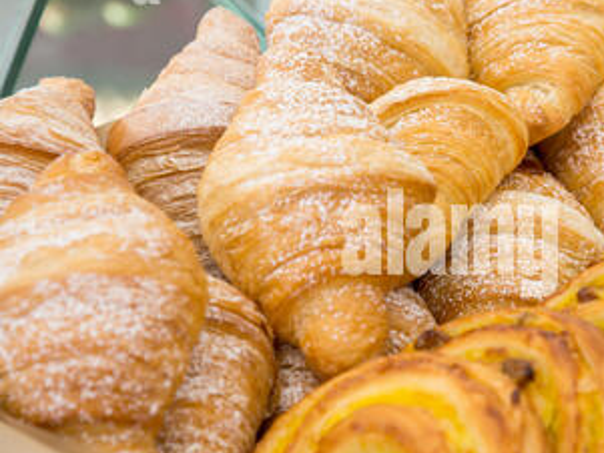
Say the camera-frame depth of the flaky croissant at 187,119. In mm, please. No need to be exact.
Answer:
approximately 544 mm
